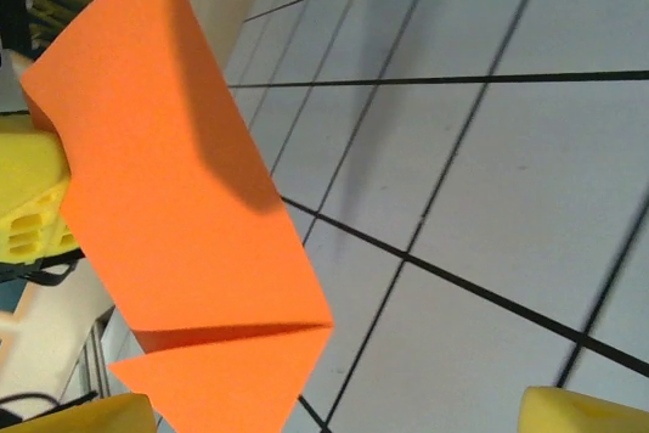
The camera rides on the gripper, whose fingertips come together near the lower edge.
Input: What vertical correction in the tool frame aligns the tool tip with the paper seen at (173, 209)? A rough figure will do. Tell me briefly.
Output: You'd move 0.02 m up.
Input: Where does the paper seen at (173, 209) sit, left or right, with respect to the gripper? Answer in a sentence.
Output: Horizontally, the paper seen at (173, 209) is offset from the gripper to the left.
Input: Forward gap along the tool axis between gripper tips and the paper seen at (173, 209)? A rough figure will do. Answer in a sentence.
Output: Along the gripper's pointing direction, the paper seen at (173, 209) lies ahead of the fingertips by 0.05 m.
